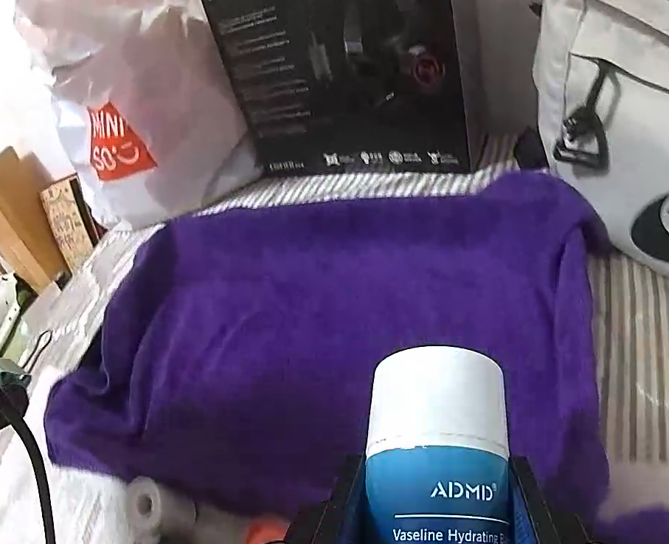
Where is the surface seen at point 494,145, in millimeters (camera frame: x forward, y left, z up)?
(405, -146, 126)

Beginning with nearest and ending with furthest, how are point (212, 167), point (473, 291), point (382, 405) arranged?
1. point (382, 405)
2. point (473, 291)
3. point (212, 167)

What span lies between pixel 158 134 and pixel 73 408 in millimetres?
239

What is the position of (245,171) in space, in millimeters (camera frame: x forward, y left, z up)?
(463, 95, 106)

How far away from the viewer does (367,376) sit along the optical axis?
245 millimetres

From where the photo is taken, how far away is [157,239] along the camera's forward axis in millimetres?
379

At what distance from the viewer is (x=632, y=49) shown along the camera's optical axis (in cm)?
19.1

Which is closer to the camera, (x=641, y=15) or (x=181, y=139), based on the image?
(x=641, y=15)

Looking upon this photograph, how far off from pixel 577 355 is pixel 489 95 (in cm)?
30.5

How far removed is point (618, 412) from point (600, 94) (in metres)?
0.176

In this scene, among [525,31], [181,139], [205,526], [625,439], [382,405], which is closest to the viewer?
[382,405]

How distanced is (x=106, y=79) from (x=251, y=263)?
0.210 m

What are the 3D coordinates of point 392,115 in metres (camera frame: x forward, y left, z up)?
(0.363, -0.043, 0.132)

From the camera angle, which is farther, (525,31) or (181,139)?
(181,139)

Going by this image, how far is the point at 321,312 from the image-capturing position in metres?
0.293

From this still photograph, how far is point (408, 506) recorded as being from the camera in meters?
0.081

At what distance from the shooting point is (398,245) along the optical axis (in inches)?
12.17

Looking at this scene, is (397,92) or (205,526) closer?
(205,526)

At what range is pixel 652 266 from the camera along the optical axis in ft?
0.761

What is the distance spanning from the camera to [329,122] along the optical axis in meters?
0.391

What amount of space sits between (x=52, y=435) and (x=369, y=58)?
35.7 cm

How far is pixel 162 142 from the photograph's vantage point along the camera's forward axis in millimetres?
389

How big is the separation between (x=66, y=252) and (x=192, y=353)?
0.725 m
